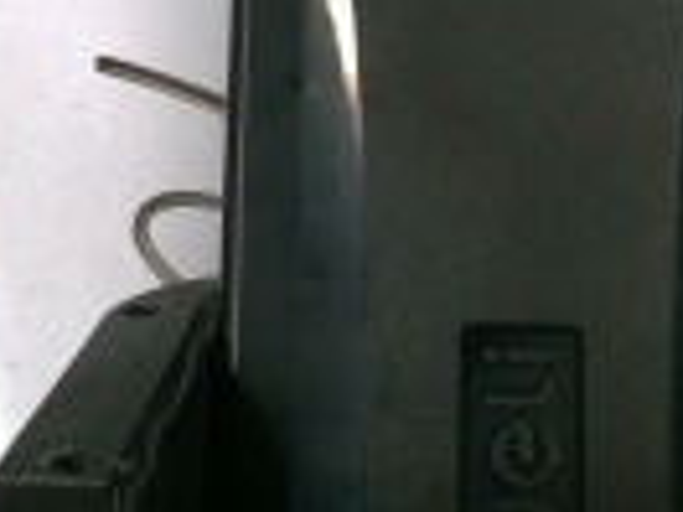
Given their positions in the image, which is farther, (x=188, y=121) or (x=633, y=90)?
(x=188, y=121)

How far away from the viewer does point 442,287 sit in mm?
78

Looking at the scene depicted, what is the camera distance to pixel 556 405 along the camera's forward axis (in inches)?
3.02

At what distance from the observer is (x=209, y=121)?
0.406 ft

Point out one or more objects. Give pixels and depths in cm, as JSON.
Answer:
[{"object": "black box", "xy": [525, 256], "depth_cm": 7.8}]

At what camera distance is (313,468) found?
77 mm

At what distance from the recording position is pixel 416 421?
0.077 metres

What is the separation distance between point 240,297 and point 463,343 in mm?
16

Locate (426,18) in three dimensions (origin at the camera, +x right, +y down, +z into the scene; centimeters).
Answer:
(0.6, -1.7, 8.1)

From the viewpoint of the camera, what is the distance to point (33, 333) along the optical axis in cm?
12.1

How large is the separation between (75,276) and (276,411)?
50 mm

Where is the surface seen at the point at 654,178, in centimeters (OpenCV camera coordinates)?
(2.2, -0.5, 7.8)

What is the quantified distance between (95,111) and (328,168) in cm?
5.2

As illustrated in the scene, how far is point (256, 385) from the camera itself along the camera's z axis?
0.258 ft

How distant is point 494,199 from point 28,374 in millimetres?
62

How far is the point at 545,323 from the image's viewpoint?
3.05 inches

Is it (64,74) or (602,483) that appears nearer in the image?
(602,483)
